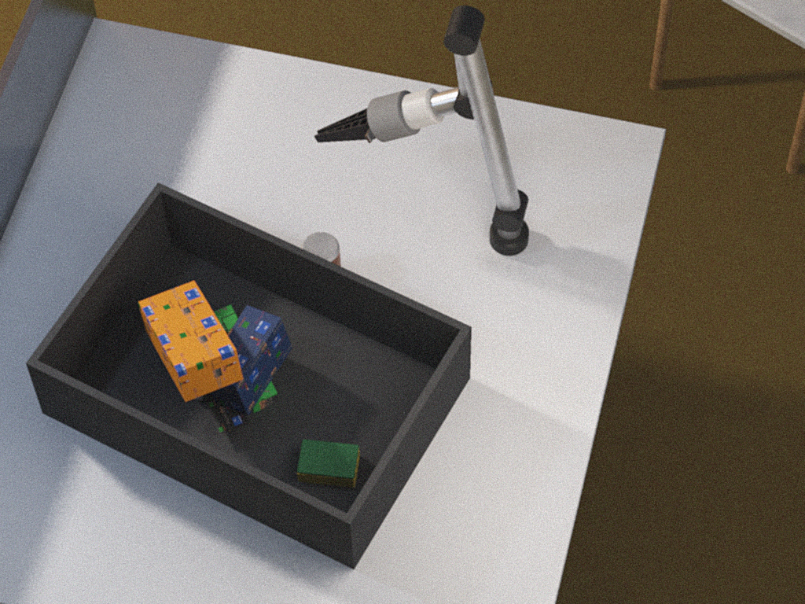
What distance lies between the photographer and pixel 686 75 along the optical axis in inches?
196.18

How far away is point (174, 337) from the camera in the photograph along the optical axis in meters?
3.45

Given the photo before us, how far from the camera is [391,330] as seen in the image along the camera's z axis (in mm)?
3574

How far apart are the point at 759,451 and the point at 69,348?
63.95 inches

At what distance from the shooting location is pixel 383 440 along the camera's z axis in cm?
353.2

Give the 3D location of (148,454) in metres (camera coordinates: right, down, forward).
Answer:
(-0.413, 0.249, 3.472)

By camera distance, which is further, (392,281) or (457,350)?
(392,281)

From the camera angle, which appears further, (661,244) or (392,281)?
(661,244)

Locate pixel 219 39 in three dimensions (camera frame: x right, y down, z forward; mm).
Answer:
(-434, -623, 5058)

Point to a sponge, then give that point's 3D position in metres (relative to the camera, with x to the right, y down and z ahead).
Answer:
[328, 463], at (-0.121, 0.263, 3.470)

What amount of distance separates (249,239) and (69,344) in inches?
13.60

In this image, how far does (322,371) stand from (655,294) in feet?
4.20

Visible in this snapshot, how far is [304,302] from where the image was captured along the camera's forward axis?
365.4 centimetres

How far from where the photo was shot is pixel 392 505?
3.47 m

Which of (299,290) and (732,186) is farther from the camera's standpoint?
(732,186)

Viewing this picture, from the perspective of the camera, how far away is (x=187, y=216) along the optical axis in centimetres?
362.1

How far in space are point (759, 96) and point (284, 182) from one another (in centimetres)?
156.6

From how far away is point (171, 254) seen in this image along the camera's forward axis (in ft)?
12.23
